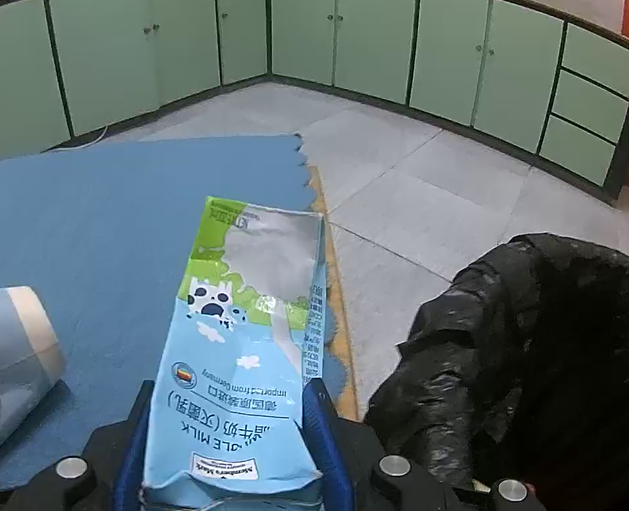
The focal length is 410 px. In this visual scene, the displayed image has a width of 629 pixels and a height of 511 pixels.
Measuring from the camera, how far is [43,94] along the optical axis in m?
1.318

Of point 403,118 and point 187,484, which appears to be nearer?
point 187,484

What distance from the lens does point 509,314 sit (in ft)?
0.683

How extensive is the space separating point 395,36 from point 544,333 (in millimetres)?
2039

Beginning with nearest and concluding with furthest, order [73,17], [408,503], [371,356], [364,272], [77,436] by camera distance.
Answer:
[408,503], [77,436], [371,356], [364,272], [73,17]

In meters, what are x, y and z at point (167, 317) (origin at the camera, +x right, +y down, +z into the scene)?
(-0.075, 0.032, 0.199)

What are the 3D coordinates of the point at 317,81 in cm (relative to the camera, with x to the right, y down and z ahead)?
(5.3, -104.7, 231.6)

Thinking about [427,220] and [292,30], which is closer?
[427,220]

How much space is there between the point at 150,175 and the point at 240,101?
6.532 ft

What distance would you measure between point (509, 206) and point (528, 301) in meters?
1.371

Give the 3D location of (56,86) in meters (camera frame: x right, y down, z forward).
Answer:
(-1.031, -0.744, 1.354)

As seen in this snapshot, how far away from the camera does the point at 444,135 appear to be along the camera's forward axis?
1920mm

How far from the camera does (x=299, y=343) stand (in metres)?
0.133

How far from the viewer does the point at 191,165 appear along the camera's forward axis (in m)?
0.332

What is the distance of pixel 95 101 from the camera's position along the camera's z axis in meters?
1.543

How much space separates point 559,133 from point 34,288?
206.8 cm

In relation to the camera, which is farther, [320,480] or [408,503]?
[320,480]

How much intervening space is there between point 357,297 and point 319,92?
67.88 inches

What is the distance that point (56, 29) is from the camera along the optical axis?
1228 millimetres

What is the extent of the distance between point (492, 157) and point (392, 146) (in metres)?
0.517

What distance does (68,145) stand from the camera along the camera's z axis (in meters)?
1.539

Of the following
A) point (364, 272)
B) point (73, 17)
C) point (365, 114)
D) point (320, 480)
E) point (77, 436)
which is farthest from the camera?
point (365, 114)

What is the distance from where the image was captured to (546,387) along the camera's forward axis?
0.958ft
